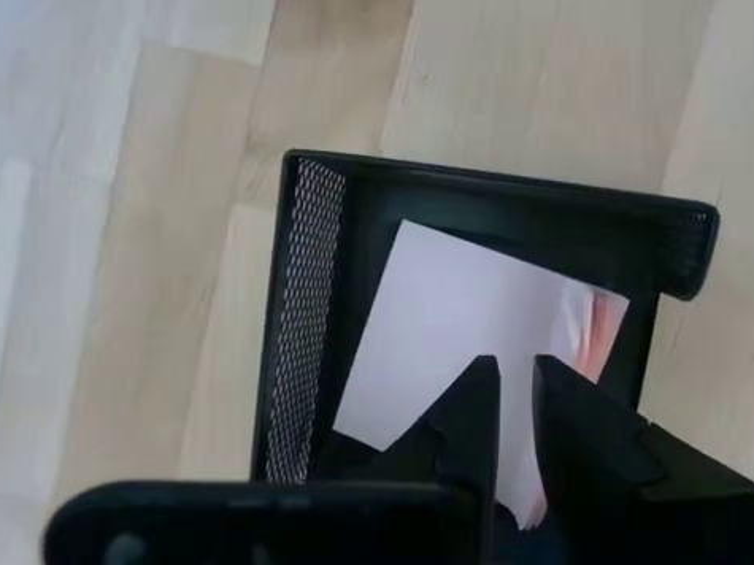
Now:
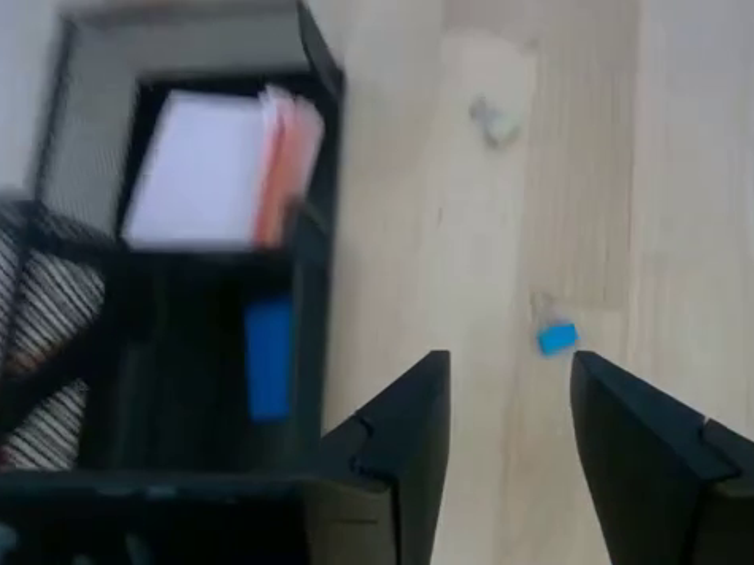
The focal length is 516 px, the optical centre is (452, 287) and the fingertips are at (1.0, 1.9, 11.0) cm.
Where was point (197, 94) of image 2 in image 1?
[442, 232]
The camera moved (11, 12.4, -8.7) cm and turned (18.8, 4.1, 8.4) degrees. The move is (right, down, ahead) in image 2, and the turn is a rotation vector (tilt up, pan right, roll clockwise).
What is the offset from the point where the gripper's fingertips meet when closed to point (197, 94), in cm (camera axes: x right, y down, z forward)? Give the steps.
In image 1: (442, 232)
Lens distortion: small
With the camera's turn undone = (442, 232) rotated by (-18.8, -4.1, -8.4) degrees = (409, 408)
Shift in y = 408 - 94 = 314 px
Pixels from centre = 408 - 287 = 121 px
Depth = (focal length × move down - pixels from centre × move ahead) / shift = (516 × 12.4 - 121 × (-8.7)) / 314 = (6398.4 - (-1052.7)) / 314 = 7451.1 / 314 = 23.7 cm
Right of the camera ≈ -11.8 cm
Down from the camera ≈ -9.0 cm
From the fingertips = (right, down, depth) - fingertips = (-11.8, -9.0, 23.7) - (1.0, 1.9, 11.0) = (-12.8, -10.9, 12.7) cm
Would closing now pinch that exact spot? no
